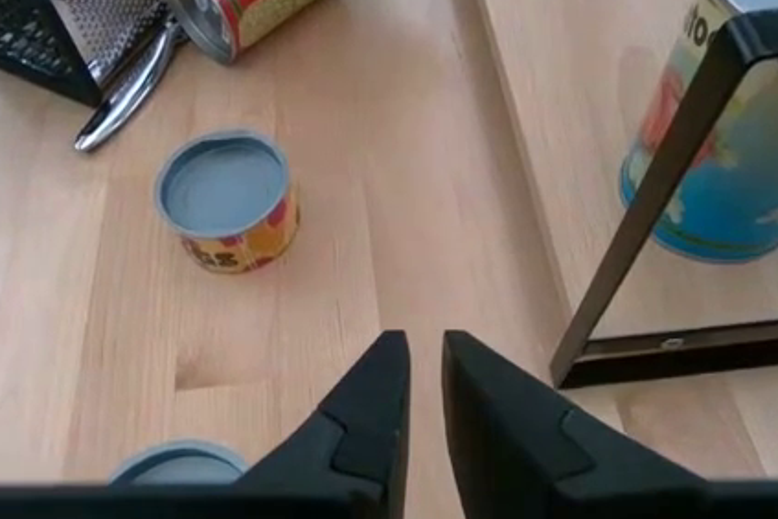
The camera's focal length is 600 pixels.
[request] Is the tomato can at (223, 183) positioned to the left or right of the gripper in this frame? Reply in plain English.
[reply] Relative to my fingers, the tomato can at (223, 183) is on my left.
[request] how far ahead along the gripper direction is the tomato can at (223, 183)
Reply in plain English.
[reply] Moving straight along its axis, the tool tip reaches the level of the tomato can at (223, 183) after 191 millimetres.
